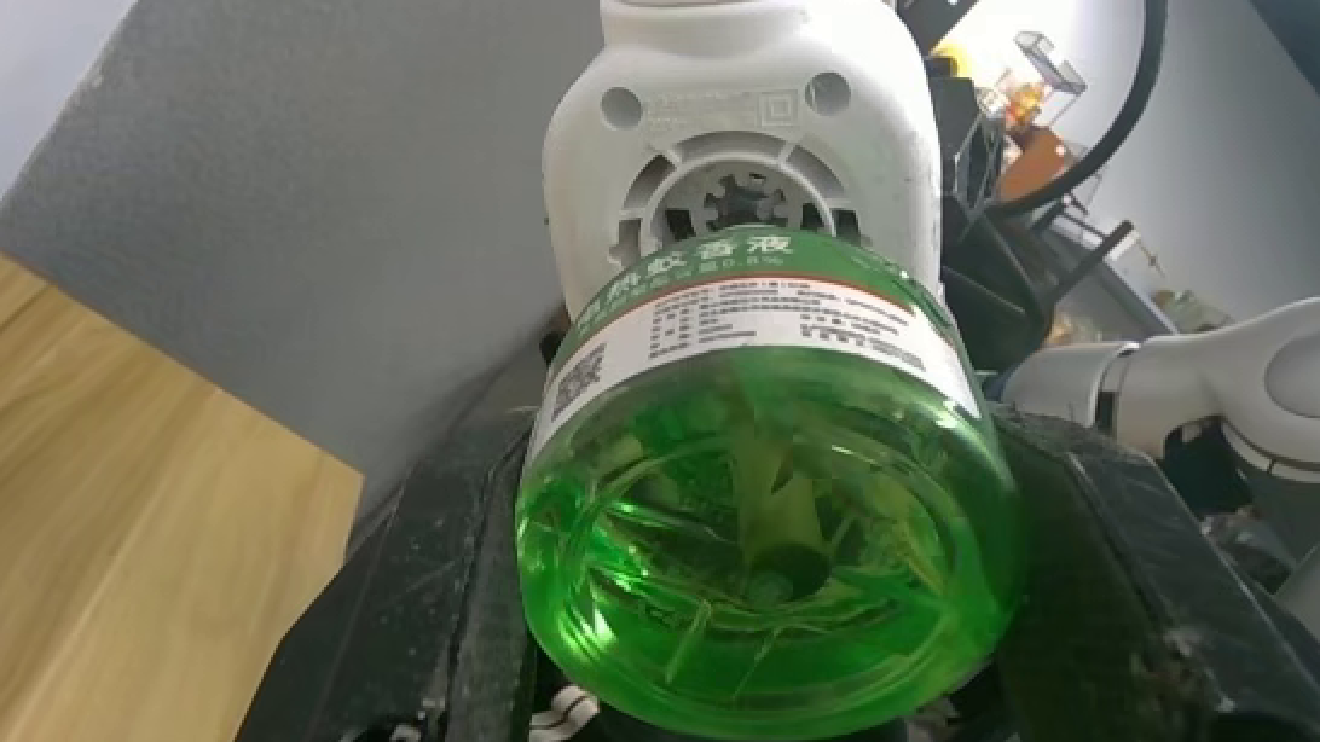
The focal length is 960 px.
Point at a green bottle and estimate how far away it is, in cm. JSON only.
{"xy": [770, 513], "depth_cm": 8.0}
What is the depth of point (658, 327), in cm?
8.2
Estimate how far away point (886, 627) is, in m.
0.084
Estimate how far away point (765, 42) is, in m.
0.113
